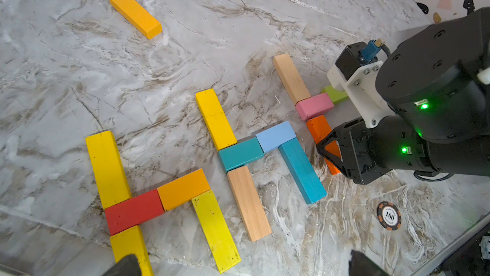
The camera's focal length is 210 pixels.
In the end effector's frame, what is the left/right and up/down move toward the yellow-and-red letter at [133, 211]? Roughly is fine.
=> It's 13 centimetres to the left and 9 centimetres down.
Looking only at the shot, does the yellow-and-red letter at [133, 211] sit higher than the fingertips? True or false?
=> True.
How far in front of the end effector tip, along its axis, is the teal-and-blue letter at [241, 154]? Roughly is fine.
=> 20 centimetres in the pointing direction.
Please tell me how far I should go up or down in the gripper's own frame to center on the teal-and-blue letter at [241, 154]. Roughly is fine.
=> The up/down move of the end effector in its own frame that lines it up with the teal-and-blue letter at [241, 154] is 6 centimetres down.
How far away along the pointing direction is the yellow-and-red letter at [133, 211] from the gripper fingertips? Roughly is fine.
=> 13 centimetres in the pointing direction.
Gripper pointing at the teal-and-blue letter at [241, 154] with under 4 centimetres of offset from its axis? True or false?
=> false
